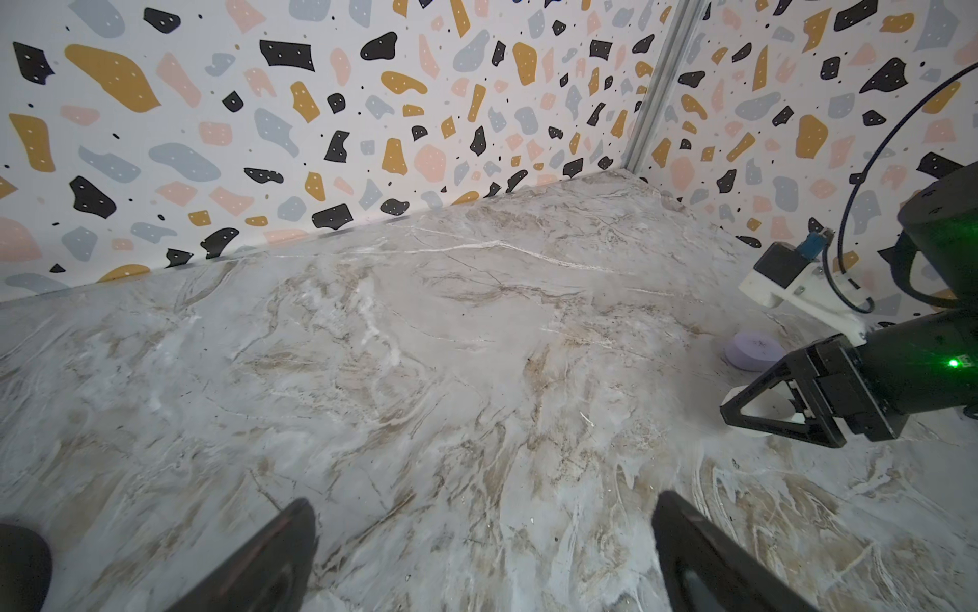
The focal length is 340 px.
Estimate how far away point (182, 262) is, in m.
0.46
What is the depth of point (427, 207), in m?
0.61
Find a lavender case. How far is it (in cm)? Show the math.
Location: (755, 350)
Opposite edges: (733, 366), (770, 336)
Size in pixels = √((770 - 733)² + (366 - 336)²) = 48 px
Actual size ≈ 5.4 cm
Distance = focal length × actual size / size in pixels = 340 × 5.4 / 48 = 38.3 cm
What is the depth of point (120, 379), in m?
0.33
